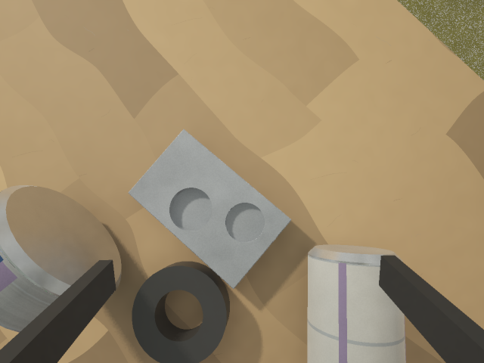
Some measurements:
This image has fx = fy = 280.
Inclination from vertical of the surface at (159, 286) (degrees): 90 degrees
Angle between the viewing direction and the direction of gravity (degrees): 8 degrees
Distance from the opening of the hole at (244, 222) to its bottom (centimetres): 0.4cm
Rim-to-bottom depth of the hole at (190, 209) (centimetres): 0.6cm
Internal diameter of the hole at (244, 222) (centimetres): 2.7cm
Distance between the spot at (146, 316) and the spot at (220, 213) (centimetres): 8.2cm
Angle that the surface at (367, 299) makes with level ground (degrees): 2 degrees
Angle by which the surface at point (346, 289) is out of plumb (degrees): 66 degrees
